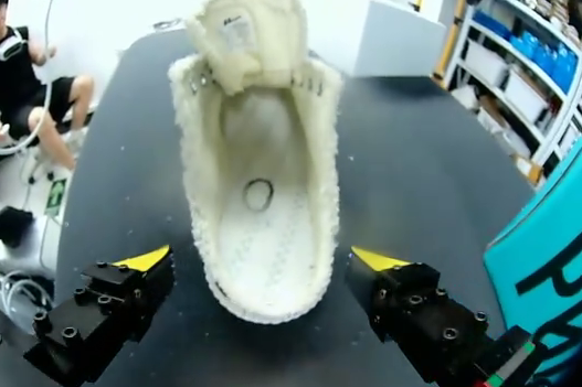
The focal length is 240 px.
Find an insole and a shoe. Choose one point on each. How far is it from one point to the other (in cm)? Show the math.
Insole: pixel (265, 240), depth ≈ 14.4 cm
Shoe: pixel (255, 103), depth ≈ 25.2 cm
Gap in the image plane ≈ 12.0 cm
Depth gap = 25.2 - 14.4 = 10.8 cm
Total distance = √(gap in the image plane² + depth gap²) = √(12.0² + 10.8²) = 16.1 cm
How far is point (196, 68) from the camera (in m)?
0.127
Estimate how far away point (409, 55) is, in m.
0.356
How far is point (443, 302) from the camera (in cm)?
5.0
